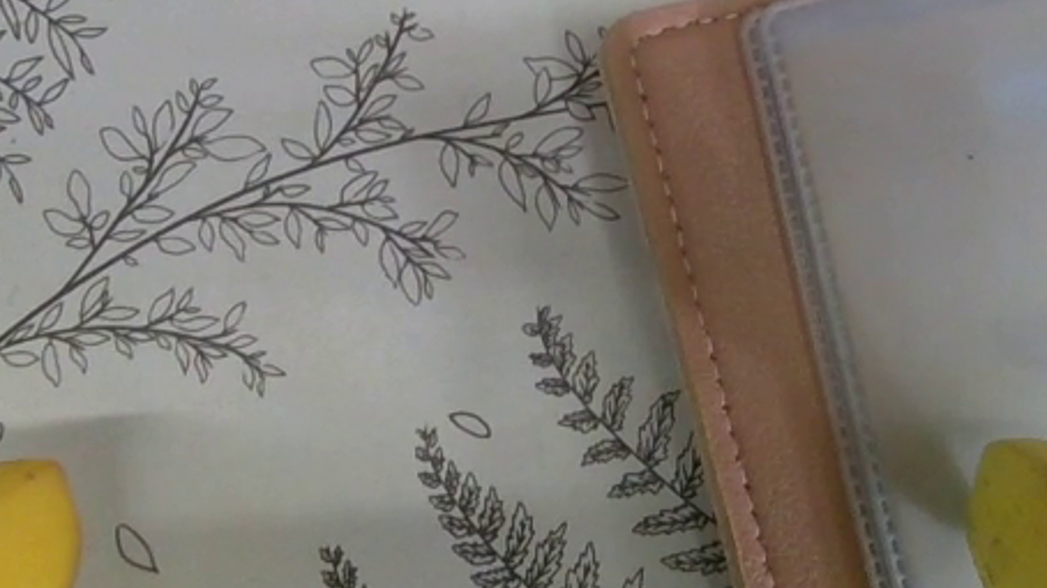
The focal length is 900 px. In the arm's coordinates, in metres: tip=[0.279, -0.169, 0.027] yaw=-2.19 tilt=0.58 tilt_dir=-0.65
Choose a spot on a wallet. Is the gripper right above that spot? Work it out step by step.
Wallet: pixel (935, 171)
Going straight down, the gripper lands at: (518, 468)
Gap right in the picture ≈ 0.051 m
Gap up in the picture ≈ 0.035 m
Picture right, in the arm's axes = (cos(yaw), sin(yaw)) = (cos(-2.19), sin(-2.19)) = (-0.580, -0.814)
Picture up, in the arm's axes = (-sin(yaw), cos(yaw)) = (0.814, -0.580)
Move = gap right × picture right + gap up × picture up = 0.051 × (-0.580, -0.814) + 0.035 × (0.814, -0.580) = (-0.001, -0.062) m
Target = tip + move = (0.279, -0.169) + (-0.001, -0.062) = (0.278, -0.231) m
Distance to move = √((-0.001)² + (-0.062)²) = 0.062 m
Lined up (within 0.02 m)? 0.062 ≥ 0.02, so no
